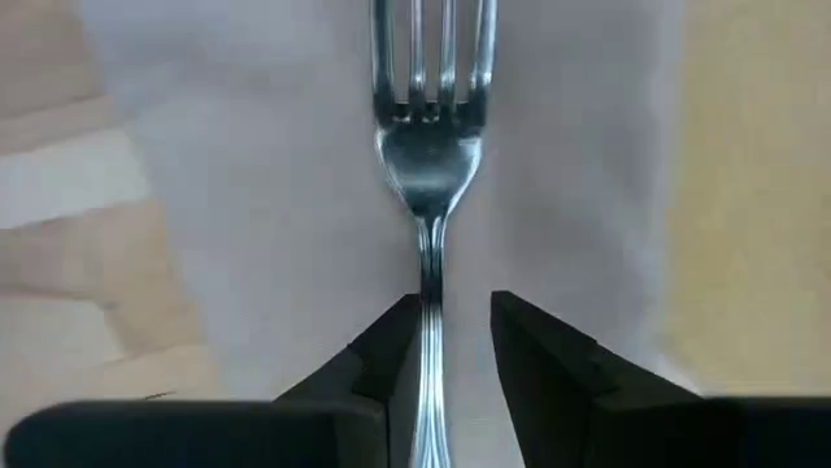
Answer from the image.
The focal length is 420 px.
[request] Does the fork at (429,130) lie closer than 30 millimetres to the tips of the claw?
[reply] Nope
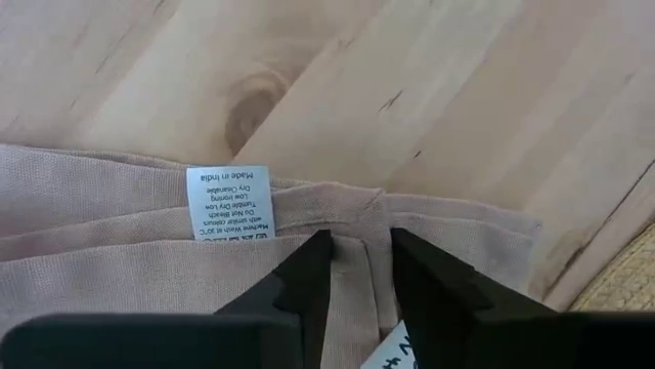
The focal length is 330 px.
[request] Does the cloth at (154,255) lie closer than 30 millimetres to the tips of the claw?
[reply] Nope
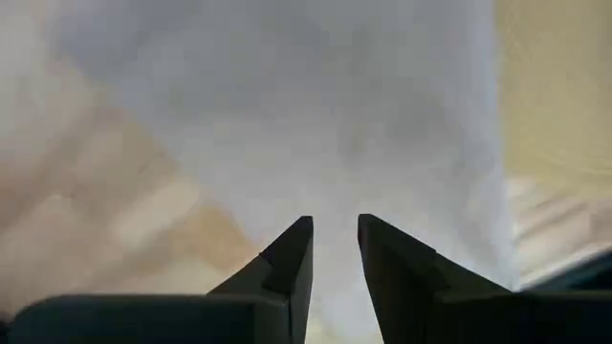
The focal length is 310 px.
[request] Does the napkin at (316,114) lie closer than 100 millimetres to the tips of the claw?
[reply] Yep
